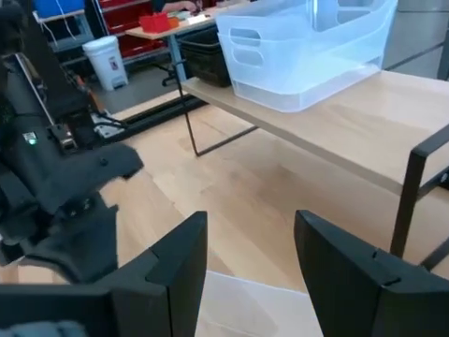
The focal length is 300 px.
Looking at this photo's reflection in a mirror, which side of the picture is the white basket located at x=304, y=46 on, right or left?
Left
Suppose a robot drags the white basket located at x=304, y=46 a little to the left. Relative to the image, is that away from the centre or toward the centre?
Toward the centre
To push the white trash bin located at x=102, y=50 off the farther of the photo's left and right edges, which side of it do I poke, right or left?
Left
